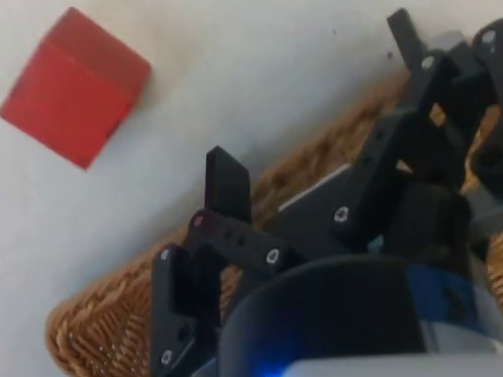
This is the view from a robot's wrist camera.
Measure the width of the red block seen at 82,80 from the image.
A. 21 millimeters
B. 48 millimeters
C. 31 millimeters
B.
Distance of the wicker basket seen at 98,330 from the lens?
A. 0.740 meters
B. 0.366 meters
B.
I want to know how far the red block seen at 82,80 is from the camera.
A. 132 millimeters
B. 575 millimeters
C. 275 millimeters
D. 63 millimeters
C.
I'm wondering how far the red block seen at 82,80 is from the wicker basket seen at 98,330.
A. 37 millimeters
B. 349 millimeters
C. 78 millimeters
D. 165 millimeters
D.
